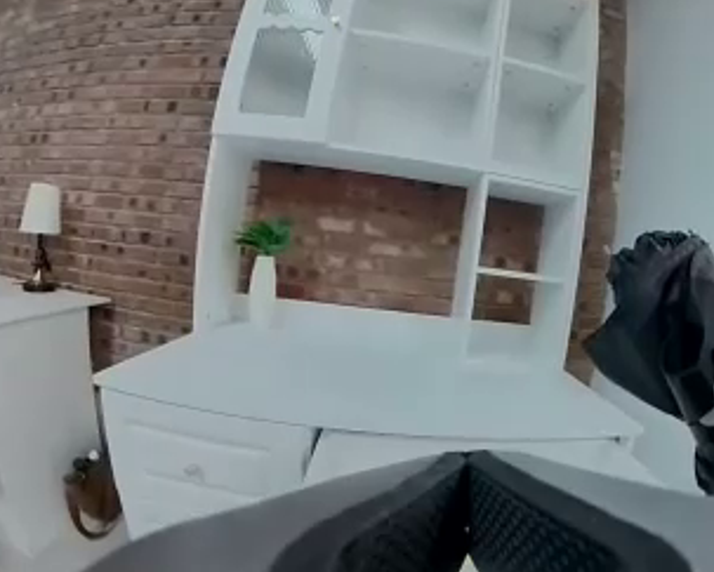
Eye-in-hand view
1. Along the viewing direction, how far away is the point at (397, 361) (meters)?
0.887 meters.
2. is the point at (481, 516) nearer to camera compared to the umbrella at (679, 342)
Yep.
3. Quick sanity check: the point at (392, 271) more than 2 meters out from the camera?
Nope.
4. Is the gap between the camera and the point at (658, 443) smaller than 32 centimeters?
Nope.
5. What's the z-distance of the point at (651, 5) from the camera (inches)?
33.2 inches.
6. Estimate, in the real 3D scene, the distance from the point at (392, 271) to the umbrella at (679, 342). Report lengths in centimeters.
105.1 centimeters.
